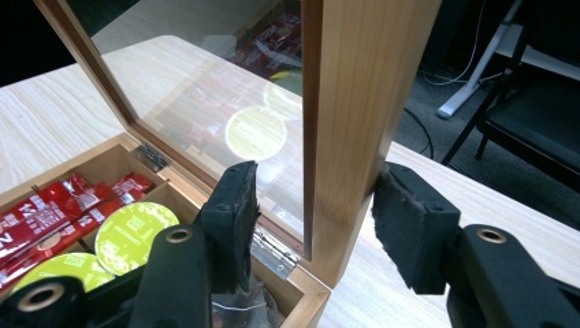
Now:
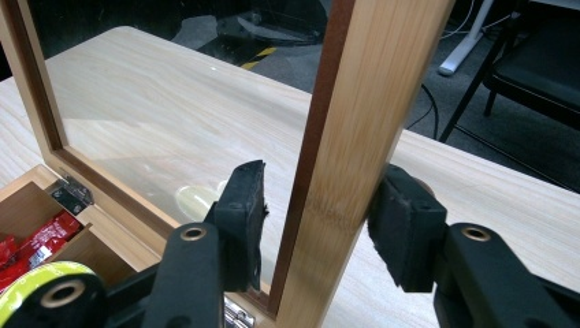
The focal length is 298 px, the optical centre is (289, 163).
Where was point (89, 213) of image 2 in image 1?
[167, 172]
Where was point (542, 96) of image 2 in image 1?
[527, 144]
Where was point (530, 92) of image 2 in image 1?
[517, 139]
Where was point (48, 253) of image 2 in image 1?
[132, 198]
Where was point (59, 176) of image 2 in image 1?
[140, 143]
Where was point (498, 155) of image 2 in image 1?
hidden
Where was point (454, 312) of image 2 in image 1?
on the gripper
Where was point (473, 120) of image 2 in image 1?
[466, 162]
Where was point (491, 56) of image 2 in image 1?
[485, 104]
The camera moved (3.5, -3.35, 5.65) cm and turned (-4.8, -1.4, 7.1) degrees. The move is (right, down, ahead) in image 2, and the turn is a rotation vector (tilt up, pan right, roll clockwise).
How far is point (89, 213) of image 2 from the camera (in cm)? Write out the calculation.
In image 1: (167, 172)
Lens distortion: small
Without the rotation = (167, 172) rotated by (4.8, 1.4, -7.1) degrees = (176, 162)
Disparity in x = 176 - 89 = 87 px
Pixels from centre = 176 - 289 = -113 px
Depth = (focal length × move right - pixels from centre × move ahead) / disparity = (298 × 3.5 - (-113) × 5.65) / 87 = (1043 - (-638.45)) / 87 = 1681.45 / 87 = 19.3 cm
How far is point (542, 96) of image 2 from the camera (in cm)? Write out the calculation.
In image 1: (527, 144)
Lens distortion: small
Without the rotation = (527, 144) rotated by (4.8, 1.4, -7.1) degrees = (537, 87)
Disparity in y = 87 - 96 = -9 px, too small to triangulate
Estimated depth ≈ 72.3 cm
